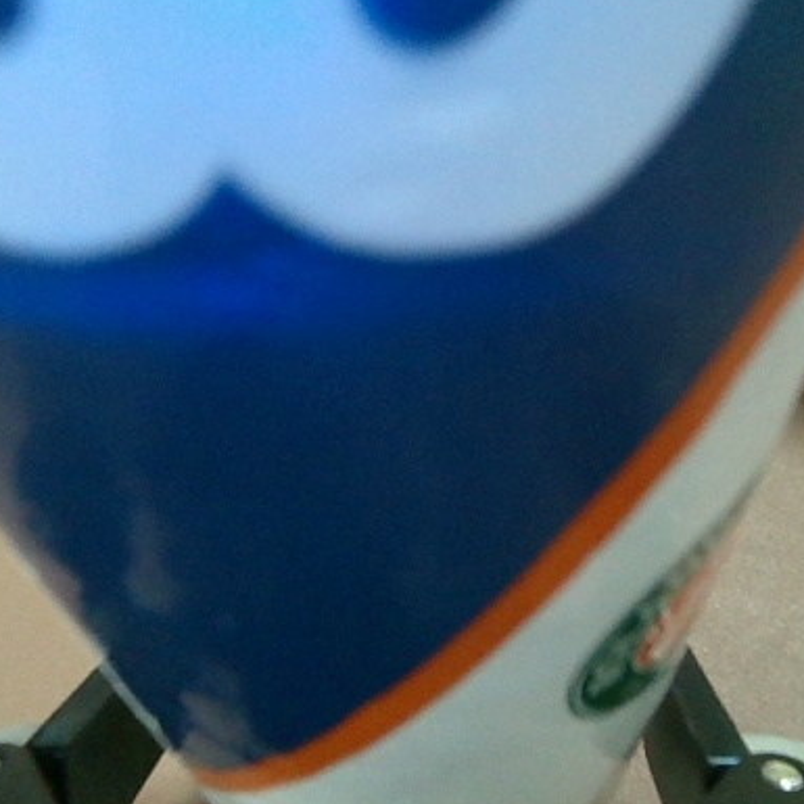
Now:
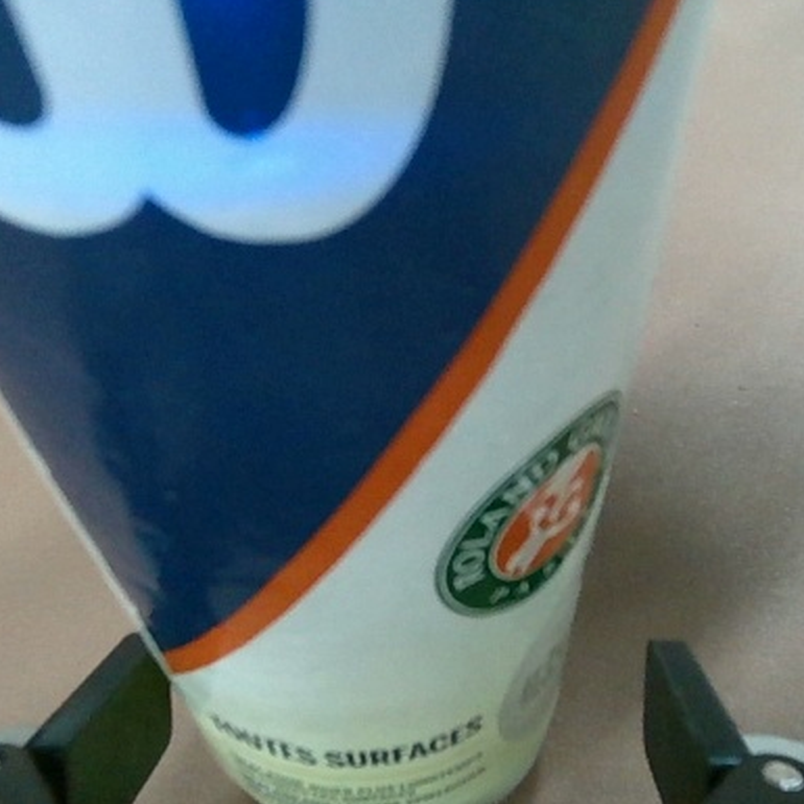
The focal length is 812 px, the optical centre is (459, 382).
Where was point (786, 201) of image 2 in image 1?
out of view
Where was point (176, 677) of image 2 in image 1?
moved
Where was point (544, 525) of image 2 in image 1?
moved
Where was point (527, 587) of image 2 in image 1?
moved
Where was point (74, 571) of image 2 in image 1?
hidden
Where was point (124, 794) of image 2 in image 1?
on the gripper
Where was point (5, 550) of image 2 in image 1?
hidden
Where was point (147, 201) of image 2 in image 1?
moved
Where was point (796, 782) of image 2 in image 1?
on the gripper
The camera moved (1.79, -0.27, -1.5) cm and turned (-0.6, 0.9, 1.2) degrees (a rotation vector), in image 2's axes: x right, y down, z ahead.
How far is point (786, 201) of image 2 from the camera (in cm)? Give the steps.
Same point in image 1: out of view, so can't triangulate
Depth: about 32.1 cm
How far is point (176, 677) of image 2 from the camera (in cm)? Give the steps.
Same point in image 1: it moved, so can't triangulate
Depth: about 11.6 cm
